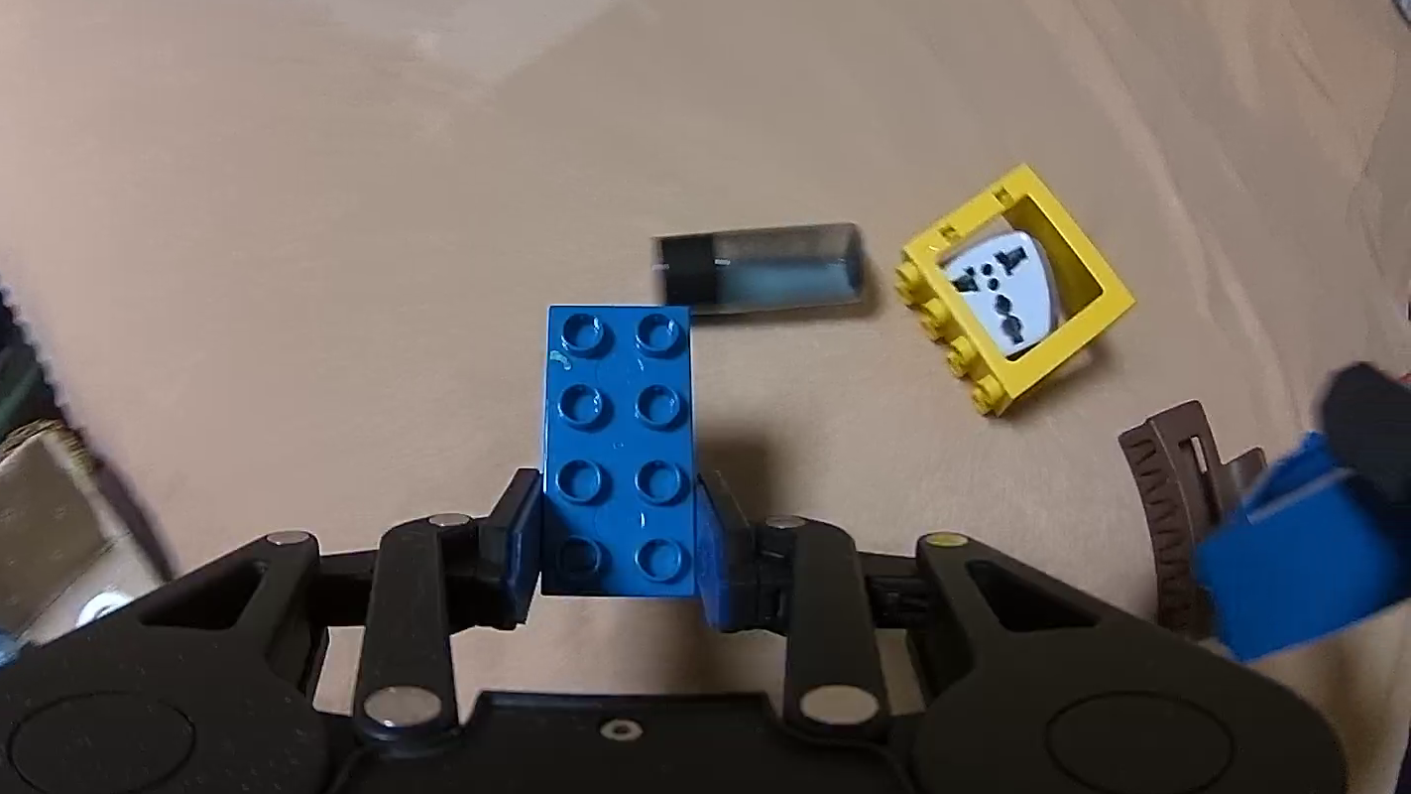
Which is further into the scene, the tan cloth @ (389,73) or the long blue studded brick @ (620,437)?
The tan cloth.

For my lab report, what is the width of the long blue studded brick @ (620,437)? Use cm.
2.9 cm.

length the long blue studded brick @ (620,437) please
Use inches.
2.3 in.

